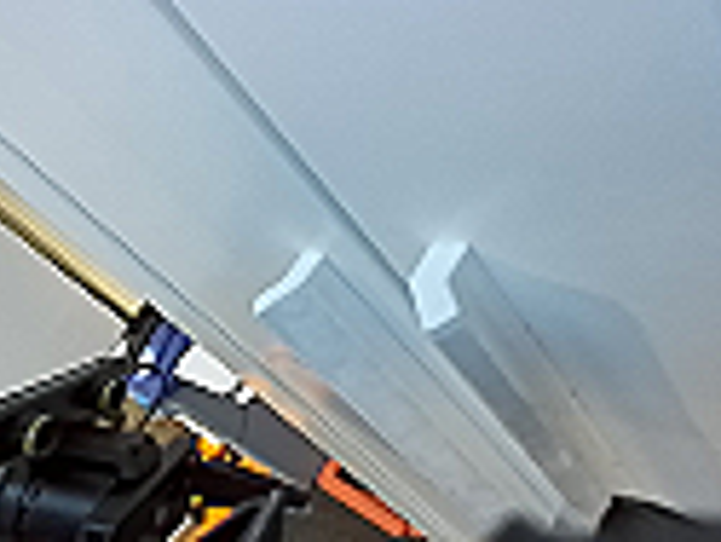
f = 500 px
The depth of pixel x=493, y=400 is 13.3 centimeters.
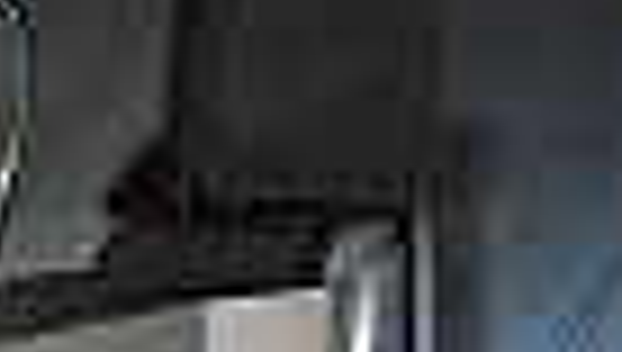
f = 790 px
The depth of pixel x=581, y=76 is 40.8 centimeters.
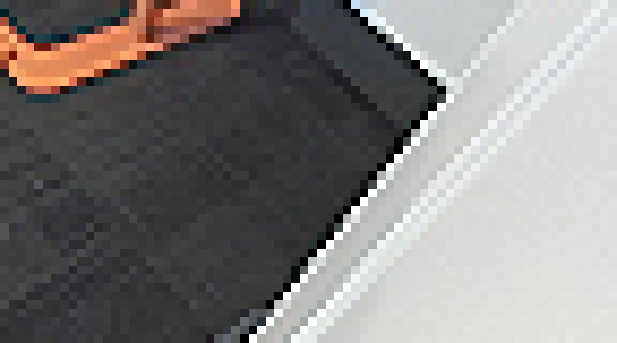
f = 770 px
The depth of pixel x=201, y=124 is 105.7 centimeters.
